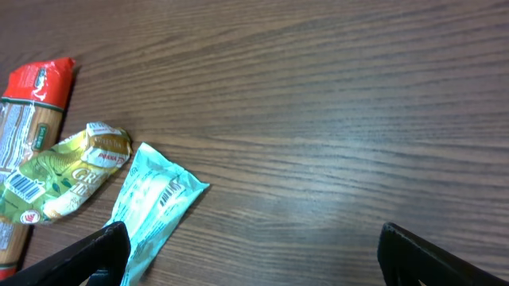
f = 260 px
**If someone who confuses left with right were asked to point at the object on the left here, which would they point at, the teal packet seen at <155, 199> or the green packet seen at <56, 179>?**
the teal packet

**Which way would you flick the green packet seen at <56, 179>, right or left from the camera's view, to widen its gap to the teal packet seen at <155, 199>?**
left

